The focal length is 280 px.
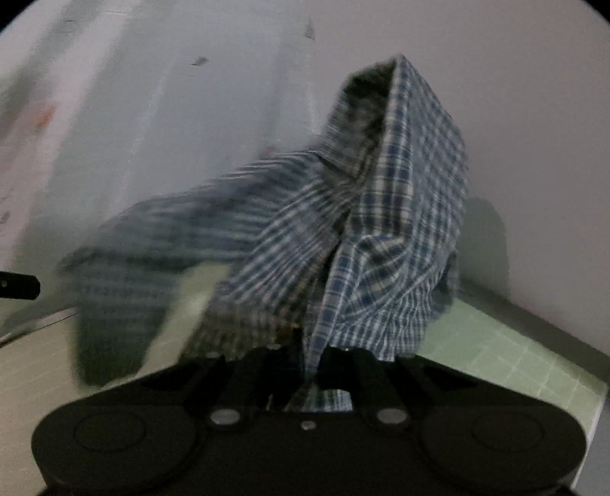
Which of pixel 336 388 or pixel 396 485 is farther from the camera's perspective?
pixel 336 388

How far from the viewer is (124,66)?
0.351m

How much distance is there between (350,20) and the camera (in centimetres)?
38.0

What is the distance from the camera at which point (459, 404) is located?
5.6 cm

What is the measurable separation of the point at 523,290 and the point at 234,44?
676mm

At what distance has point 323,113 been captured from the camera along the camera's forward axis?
553 mm

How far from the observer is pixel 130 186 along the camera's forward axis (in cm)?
42.7

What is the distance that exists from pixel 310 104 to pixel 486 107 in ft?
1.337

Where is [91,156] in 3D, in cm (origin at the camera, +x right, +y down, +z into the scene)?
(-39.5, -19.5, 37.7)

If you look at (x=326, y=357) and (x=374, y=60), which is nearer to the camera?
(x=326, y=357)

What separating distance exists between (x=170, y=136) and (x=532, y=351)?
0.648m

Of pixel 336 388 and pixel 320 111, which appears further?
pixel 320 111

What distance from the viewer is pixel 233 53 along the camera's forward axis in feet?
1.483

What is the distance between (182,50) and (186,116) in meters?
0.148

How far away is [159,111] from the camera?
1.398 ft

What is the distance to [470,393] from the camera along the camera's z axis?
0.060m

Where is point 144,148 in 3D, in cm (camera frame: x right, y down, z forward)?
(-30.1, -21.0, 42.7)
